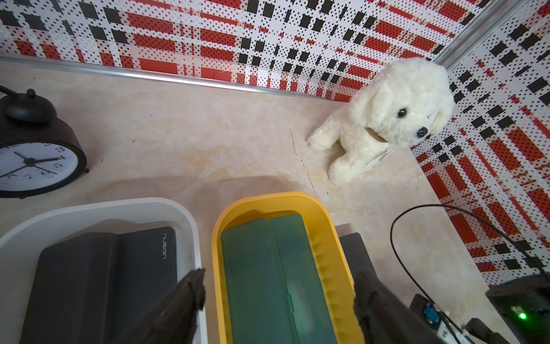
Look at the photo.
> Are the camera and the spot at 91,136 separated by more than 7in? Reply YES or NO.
YES
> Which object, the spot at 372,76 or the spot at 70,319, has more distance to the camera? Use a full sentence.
Of the spot at 372,76 and the spot at 70,319, the camera is farther from the spot at 372,76.
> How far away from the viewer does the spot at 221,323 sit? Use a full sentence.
The distance from the camera to the spot at 221,323 is 7.2in.
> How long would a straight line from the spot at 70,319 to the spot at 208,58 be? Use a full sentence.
A straight line from the spot at 70,319 to the spot at 208,58 would be 17.0in long.
